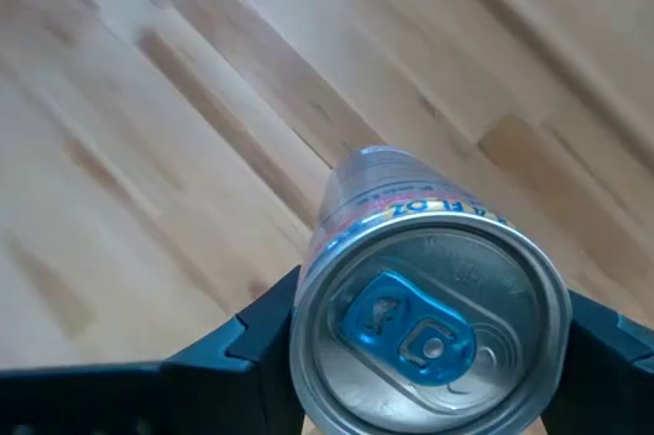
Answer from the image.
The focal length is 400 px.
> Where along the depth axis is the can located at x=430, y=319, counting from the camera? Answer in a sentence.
The can located at x=430, y=319 sits about 7.4 cm away.
